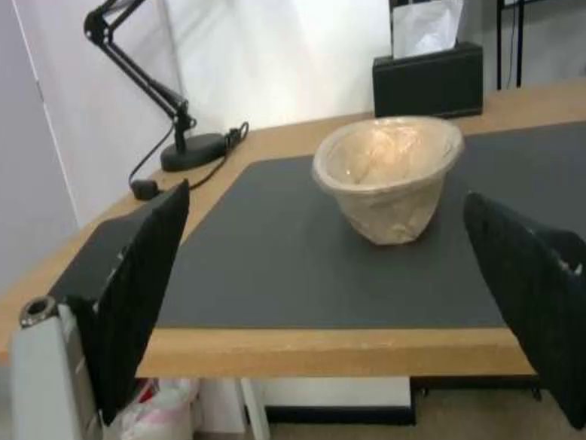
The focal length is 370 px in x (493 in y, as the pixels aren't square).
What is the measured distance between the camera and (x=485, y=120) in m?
0.64

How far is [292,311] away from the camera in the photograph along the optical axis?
1.080 feet

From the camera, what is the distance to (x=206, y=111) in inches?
37.13

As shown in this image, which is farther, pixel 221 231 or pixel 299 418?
pixel 299 418

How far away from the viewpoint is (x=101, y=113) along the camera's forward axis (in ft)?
3.24

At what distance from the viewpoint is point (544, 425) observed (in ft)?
3.59

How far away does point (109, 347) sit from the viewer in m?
0.08

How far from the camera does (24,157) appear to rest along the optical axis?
0.94 meters

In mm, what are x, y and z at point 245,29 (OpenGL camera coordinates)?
(-114, 343, -868)

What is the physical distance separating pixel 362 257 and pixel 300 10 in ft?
1.99

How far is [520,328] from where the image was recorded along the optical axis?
0.332 feet

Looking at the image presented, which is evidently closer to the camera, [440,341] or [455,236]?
[440,341]

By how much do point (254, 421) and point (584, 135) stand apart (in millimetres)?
1031

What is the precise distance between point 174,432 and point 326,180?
35.67 inches

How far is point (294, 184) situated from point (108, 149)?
27.20 inches

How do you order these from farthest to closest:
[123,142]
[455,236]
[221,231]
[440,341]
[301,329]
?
[123,142]
[221,231]
[455,236]
[301,329]
[440,341]

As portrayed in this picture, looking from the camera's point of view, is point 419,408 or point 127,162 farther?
point 419,408

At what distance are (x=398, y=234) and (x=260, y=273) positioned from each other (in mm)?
143

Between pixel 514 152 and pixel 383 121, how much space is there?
191mm

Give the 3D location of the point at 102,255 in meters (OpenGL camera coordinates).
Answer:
(-0.046, -0.006, -0.089)

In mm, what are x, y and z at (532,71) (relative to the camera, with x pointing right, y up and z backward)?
(1726, 804, -2584)

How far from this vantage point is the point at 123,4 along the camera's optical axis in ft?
2.44

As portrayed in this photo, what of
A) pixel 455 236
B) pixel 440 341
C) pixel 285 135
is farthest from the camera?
pixel 285 135
